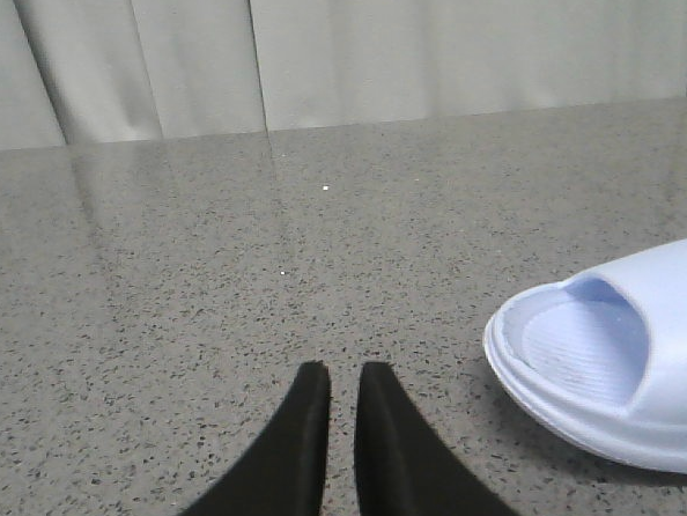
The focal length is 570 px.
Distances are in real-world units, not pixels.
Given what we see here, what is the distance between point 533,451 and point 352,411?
6.8 centimetres

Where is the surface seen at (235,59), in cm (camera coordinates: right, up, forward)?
(-11.2, 20.6, 58.9)

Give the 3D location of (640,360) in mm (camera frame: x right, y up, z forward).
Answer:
(107, -37, 208)

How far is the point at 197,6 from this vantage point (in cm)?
56.3

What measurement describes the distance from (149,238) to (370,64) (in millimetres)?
307

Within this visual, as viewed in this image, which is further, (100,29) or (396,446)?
(100,29)

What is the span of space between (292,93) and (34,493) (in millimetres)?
474

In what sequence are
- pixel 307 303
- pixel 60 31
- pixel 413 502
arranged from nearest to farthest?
pixel 413 502 → pixel 307 303 → pixel 60 31

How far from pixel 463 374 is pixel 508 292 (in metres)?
0.070

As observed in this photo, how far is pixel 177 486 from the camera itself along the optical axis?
0.204 m

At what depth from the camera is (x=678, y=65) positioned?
566mm

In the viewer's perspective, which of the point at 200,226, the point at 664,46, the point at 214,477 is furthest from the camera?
the point at 664,46

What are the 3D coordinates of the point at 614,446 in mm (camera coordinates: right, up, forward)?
(83, -58, 178)

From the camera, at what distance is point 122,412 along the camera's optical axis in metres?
0.242

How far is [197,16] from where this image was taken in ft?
1.861

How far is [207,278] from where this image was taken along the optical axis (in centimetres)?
34.2

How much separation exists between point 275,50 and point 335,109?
0.281 ft

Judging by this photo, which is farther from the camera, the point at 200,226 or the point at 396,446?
the point at 200,226

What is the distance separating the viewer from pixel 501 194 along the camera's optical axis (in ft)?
1.338

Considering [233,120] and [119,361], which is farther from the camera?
[233,120]

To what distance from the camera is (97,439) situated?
0.230 m

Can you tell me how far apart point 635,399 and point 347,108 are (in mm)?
484

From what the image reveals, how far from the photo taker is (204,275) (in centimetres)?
34.5
